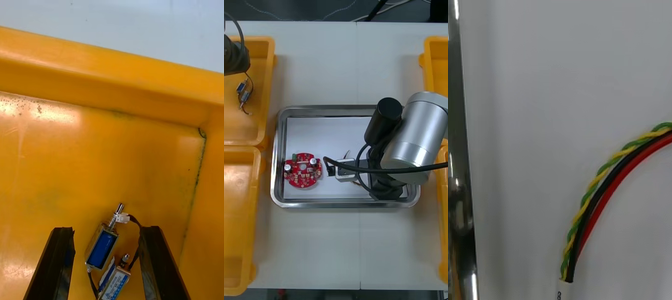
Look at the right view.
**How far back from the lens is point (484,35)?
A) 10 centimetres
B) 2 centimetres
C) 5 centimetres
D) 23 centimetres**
A

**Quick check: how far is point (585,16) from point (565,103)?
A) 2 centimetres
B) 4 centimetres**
A

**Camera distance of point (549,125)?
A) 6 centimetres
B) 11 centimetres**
B

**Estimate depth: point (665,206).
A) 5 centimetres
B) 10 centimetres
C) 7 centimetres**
B

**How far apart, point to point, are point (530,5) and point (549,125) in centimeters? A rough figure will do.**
3 centimetres

